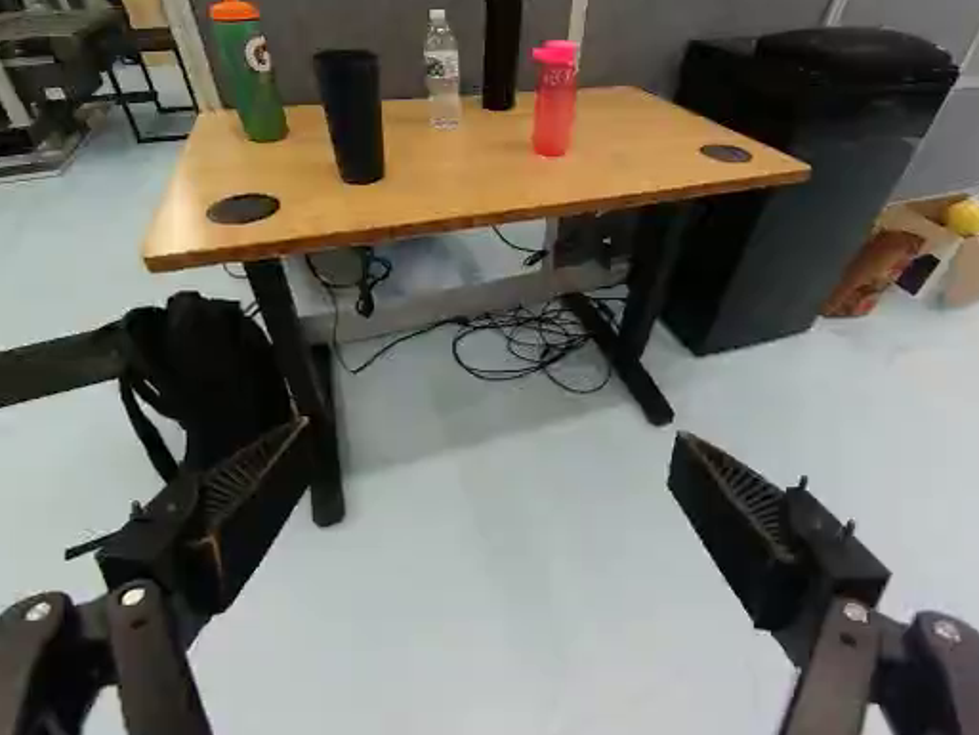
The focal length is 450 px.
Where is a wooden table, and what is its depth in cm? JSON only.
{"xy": [455, 188], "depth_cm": 75.6}
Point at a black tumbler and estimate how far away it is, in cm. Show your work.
Pixel: (352, 117)
Endpoints: (326, 118), (380, 115)
Apparent size = √((380 − 326)² + (118 − 115)²) = 54 px
True size ≈ 8.1 cm
Distance = focal length × true size ÷ apparent size = 450 × 8.1 ÷ 54 = 67.5 cm
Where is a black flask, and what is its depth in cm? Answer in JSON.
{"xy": [502, 41], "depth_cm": 96.6}
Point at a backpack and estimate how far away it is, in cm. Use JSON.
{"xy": [205, 375], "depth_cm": 95.7}
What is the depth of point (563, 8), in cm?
111.5
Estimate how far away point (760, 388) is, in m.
1.38
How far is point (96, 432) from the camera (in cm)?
117.2
